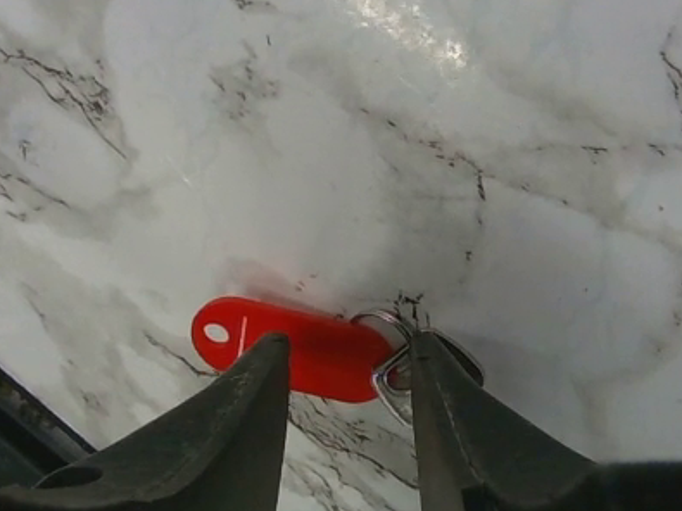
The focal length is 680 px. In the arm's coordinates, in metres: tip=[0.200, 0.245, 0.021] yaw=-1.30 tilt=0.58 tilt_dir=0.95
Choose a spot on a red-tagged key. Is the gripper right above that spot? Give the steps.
Red-tagged key: pixel (334, 353)
Where the gripper would land: (358, 333)
Error right in the picture ≈ -0.005 m
Error up in the picture ≈ -0.005 m
Picture right, in the arm's axes = (cos(yaw), sin(yaw)) = (cos(-1.30), sin(-1.30)) = (0.267, -0.964)
Picture up, in the arm's axes = (-sin(yaw), cos(yaw)) = (0.964, 0.267)
Move = error right × picture right + error up × picture up = -0.005 × (0.267, -0.964) + (-0.005) × (0.964, 0.267) = (-0.006, 0.003) m
New position = tip + move = (0.200, 0.245) + (-0.006, 0.003) = (0.194, 0.248) m
Distance to move = √((-0.006)² + 0.003²) = 0.007 m
Lined up (within 0.02 m)? 0.007 < 0.02, so yes
